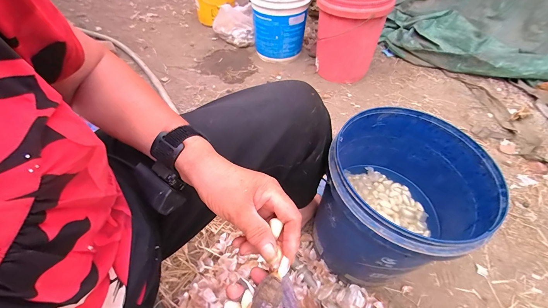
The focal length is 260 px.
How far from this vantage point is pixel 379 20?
0.99 metres

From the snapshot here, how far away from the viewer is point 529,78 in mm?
1187

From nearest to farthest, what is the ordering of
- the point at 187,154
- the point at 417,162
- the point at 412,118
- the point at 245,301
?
the point at 245,301, the point at 187,154, the point at 412,118, the point at 417,162

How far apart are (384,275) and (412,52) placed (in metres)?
1.19

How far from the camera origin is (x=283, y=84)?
384 millimetres

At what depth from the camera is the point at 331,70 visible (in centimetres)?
127.1

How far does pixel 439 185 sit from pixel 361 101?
2.020 feet

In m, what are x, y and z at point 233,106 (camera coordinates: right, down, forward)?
(-0.058, -0.069, 0.373)

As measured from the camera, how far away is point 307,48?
145.6 cm

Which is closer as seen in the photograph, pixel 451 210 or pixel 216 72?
pixel 451 210

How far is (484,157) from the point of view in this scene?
49.7cm

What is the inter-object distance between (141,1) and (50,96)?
200.9 cm

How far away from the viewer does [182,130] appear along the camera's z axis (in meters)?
0.28

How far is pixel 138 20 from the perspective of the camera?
160.1 cm

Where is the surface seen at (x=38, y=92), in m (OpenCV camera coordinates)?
(-0.177, -0.046, 0.192)

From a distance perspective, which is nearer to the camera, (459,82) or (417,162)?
(417,162)

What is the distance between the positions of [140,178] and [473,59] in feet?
4.92

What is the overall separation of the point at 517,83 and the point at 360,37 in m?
0.80

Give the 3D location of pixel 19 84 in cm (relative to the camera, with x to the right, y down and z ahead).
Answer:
(-18.1, -4.9, 18.2)

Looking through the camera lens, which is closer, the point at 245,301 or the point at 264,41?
the point at 245,301

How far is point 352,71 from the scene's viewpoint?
1228 millimetres

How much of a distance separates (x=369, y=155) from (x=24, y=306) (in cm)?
68.2

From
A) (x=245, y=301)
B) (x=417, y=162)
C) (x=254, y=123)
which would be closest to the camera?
(x=245, y=301)
